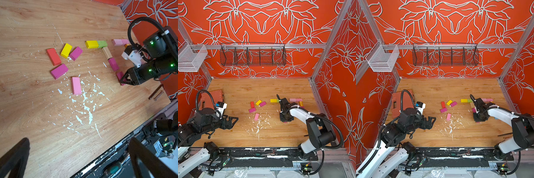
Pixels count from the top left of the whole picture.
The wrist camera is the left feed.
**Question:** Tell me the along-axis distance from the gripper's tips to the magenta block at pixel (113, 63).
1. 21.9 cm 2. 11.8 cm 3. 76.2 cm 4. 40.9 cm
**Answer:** 4

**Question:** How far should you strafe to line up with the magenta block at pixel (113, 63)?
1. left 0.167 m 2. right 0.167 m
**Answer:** 2

